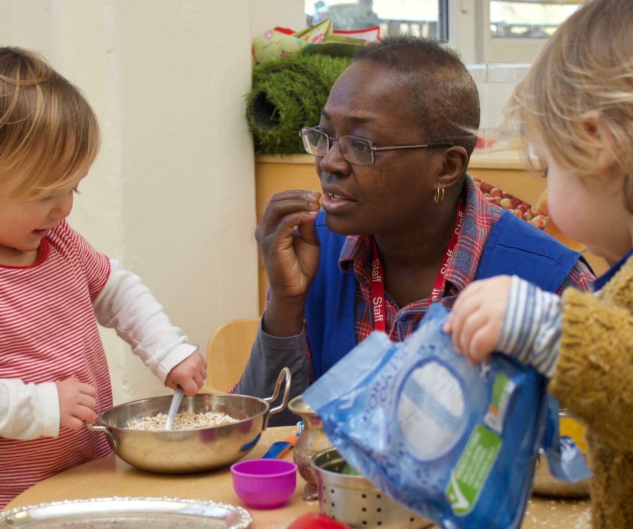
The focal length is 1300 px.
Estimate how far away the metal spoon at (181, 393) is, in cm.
169.9
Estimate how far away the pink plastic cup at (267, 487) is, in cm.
149.7
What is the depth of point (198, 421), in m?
1.577
